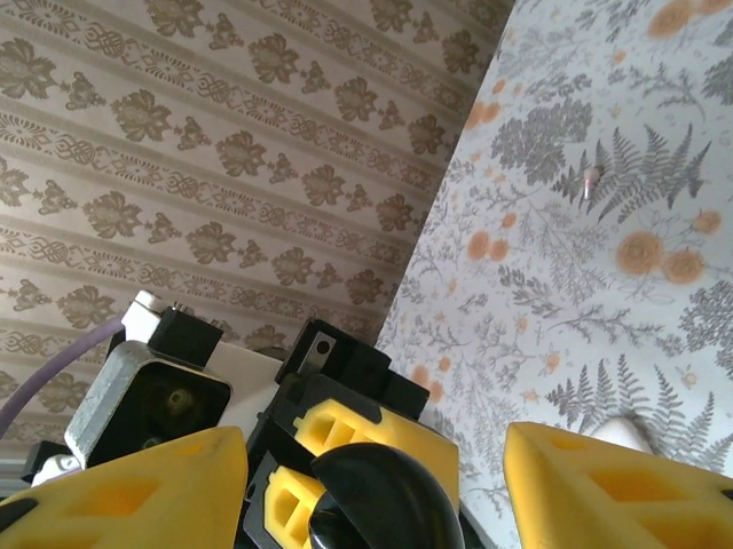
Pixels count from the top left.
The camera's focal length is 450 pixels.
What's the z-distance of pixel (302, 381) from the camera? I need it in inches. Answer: 7.0 in, roughly.
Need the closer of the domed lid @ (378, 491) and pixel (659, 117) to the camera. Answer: the domed lid @ (378, 491)
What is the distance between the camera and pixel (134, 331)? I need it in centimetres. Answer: 17.7 cm, roughly.
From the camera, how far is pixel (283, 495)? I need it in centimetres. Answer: It's about 15.6 cm away.
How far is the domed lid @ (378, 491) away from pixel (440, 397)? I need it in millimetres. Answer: My estimate is 506 mm.
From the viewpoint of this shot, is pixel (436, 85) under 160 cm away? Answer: Yes.
